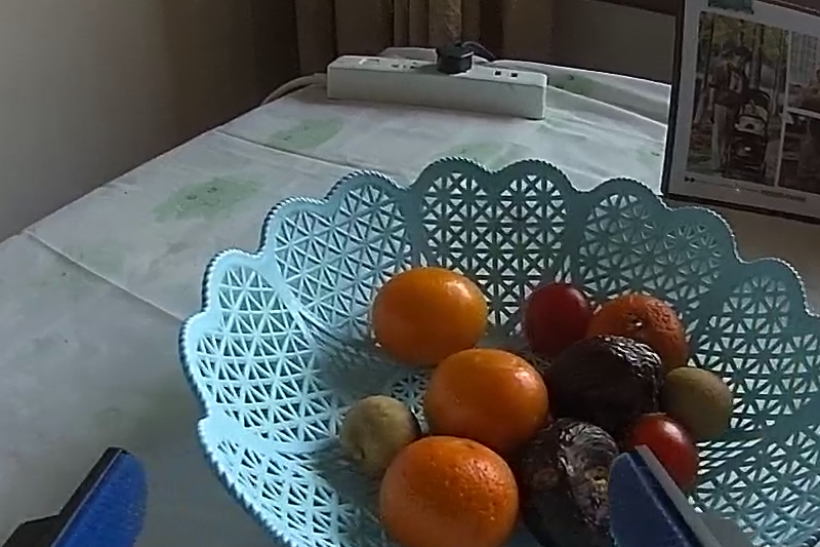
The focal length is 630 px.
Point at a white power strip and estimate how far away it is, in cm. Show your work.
Position in the image: (436, 80)
Opposite edges: (325, 75), (545, 96)
Size in pixels = √((545 − 325)² + (96 − 75)²) = 221 px
Real size ≈ 18.7 cm
Distance from the camera = focal length × real size ÷ size in pixels = 630 × 18.7 ÷ 221 = 53.3 cm
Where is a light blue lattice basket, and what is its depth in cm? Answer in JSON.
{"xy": [275, 352], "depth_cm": 21.8}
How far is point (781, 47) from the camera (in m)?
0.332
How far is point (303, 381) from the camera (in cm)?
22.0
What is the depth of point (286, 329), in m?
0.227
